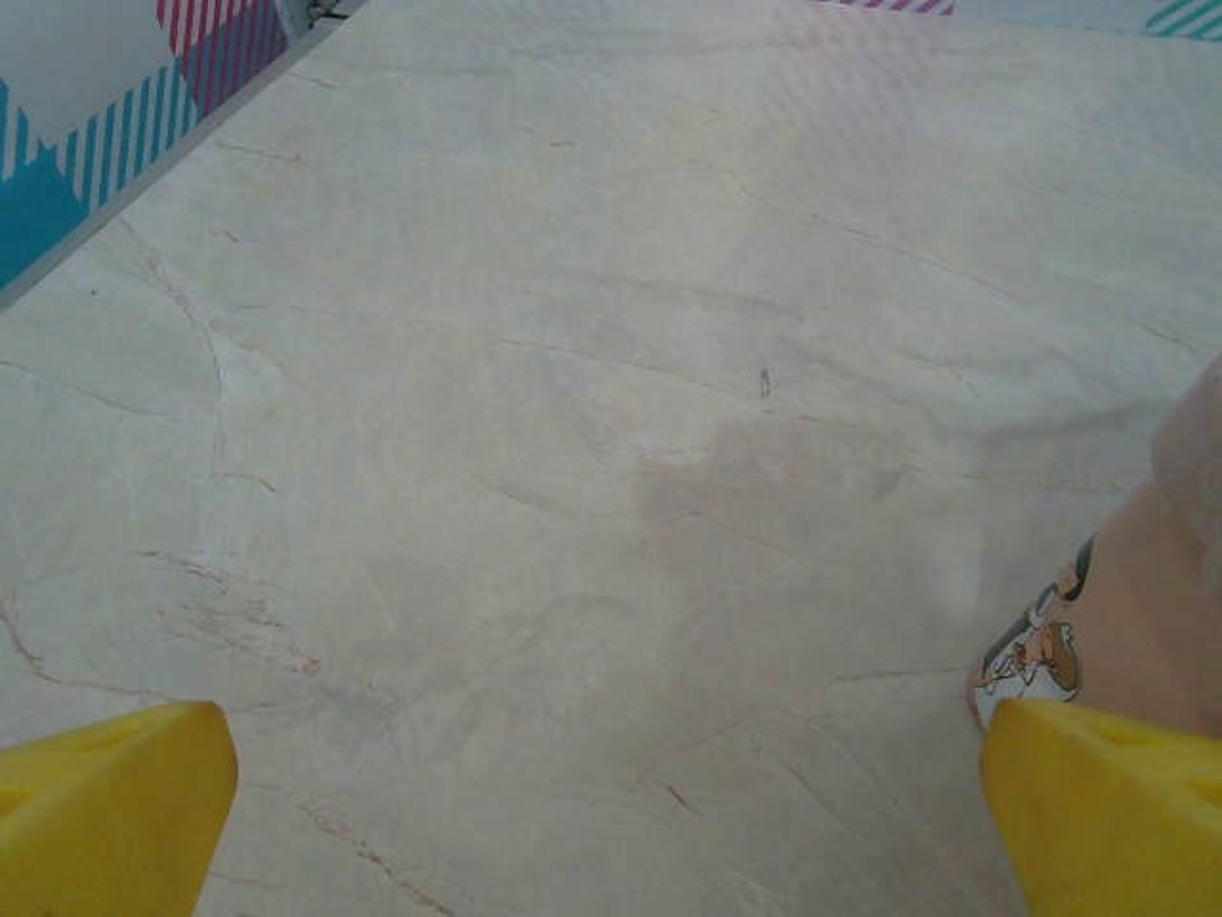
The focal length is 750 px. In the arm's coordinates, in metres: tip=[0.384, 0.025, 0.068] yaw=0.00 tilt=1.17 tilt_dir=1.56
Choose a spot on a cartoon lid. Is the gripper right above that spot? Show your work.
Cartoon lid: pixel (1179, 575)
Spot straight below the gripper: (599, 852)
Error right in the picture ≈ 0.071 m
Error up in the picture ≈ 0.016 m
Picture right, in the arm's axes = (cos(yaw), sin(yaw)) = (cos(0.00), sin(0.00)) = (1.000, 0.000)
Picture up, in the arm's axes = (-sin(yaw), cos(yaw)) = (0.000, 1.000)
Move = error right * picture right + error up * picture up = 0.071 * (1.000, 0.000) + 0.016 * (0.000, 1.000) = (0.071, 0.016) m
Goal = tip + move = (0.384, 0.025) + (0.071, 0.016) = (0.455, 0.041) m
Distance to move = sqrt(0.071^2 + 0.016^2) = 0.073 m
Lined up (within 0.02 m)? 0.073 >= 0.02, so no
